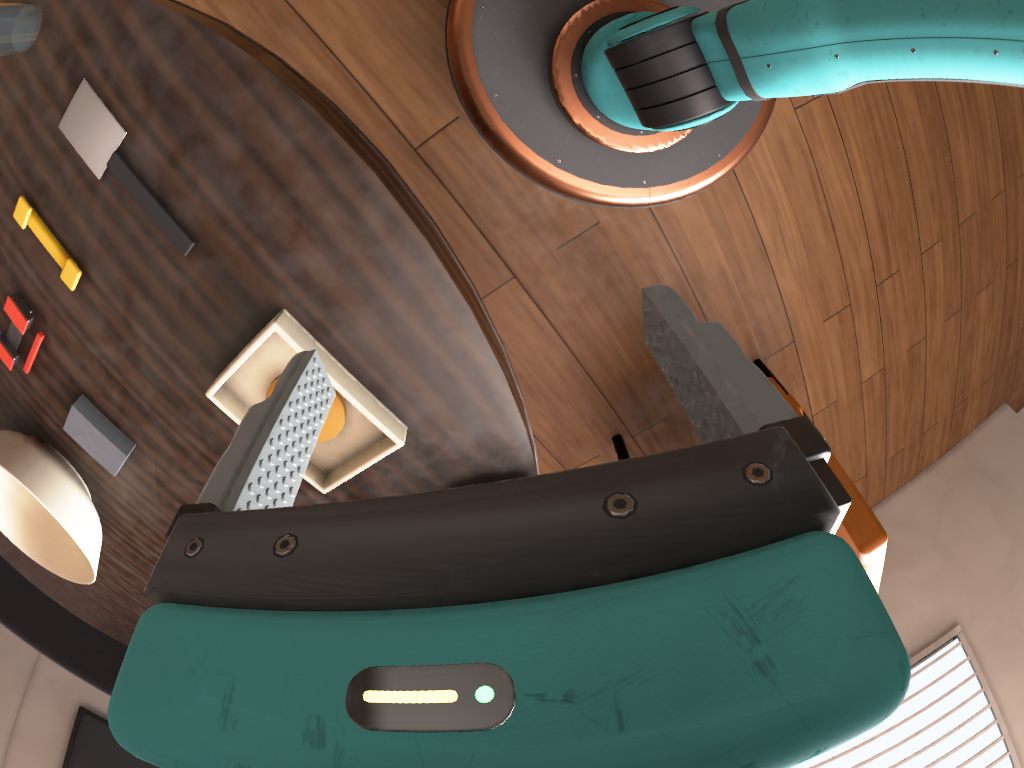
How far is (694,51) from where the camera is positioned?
1.215 feet

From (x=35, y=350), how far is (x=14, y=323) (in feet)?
0.18

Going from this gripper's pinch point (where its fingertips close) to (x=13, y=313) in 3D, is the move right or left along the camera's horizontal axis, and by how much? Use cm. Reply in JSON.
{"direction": "left", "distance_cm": 67.8}

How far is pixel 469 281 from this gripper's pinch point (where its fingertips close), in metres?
0.37

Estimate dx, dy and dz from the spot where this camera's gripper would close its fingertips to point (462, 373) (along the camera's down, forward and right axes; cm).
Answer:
(0.3, 34.4, -4.2)

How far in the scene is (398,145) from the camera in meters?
1.03

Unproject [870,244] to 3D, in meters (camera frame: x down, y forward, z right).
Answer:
(-0.489, 1.217, 1.258)

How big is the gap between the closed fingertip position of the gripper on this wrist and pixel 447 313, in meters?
0.31

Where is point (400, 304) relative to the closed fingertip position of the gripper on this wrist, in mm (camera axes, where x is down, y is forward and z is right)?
(-65, 293, -100)

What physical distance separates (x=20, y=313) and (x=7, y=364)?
132 mm

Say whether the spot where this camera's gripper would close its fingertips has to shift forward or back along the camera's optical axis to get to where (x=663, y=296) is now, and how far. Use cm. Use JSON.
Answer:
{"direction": "back", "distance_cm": 1.8}

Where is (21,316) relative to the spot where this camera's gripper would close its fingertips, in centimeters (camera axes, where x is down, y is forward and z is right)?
(-7.8, 21.2, -65.8)

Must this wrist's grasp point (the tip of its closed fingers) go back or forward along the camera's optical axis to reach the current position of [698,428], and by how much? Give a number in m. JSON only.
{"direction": "back", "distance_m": 0.041}

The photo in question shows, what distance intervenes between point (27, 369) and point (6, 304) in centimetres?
12.3

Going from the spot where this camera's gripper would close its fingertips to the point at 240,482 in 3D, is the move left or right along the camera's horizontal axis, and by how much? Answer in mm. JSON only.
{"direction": "left", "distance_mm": 55}

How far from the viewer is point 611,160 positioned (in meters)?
0.69

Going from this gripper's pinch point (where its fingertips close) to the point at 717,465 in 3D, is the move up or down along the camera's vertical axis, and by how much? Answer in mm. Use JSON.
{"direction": "down", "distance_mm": 26}

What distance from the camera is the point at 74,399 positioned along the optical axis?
1.563ft

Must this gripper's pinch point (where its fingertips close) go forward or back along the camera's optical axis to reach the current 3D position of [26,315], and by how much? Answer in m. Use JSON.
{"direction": "forward", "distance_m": 0.221}

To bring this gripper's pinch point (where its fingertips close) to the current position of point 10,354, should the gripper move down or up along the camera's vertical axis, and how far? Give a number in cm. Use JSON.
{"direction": "up", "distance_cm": 3.1}
